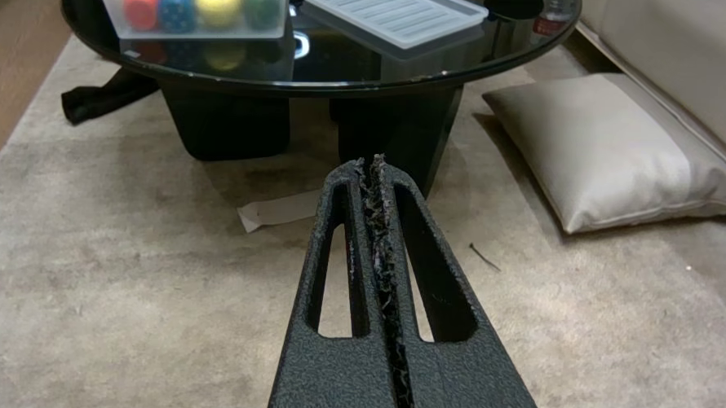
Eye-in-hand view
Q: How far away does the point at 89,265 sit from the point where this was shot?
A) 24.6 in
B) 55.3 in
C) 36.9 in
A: C
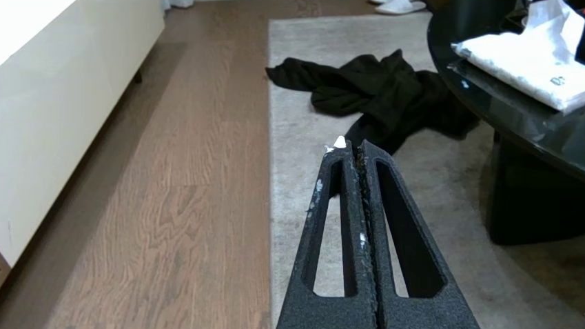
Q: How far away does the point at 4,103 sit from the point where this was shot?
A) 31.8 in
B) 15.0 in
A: A
